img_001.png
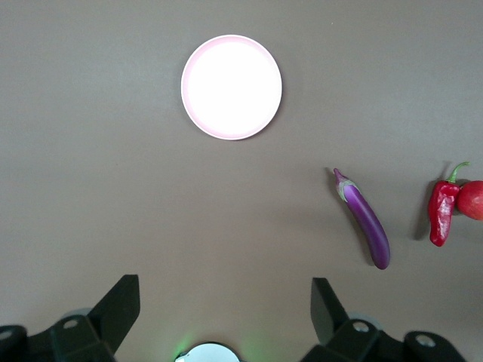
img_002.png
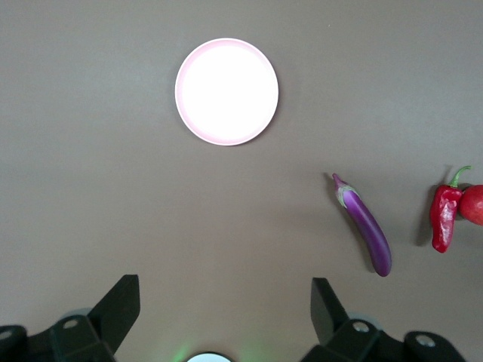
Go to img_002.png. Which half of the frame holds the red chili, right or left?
right
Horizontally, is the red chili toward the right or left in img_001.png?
right
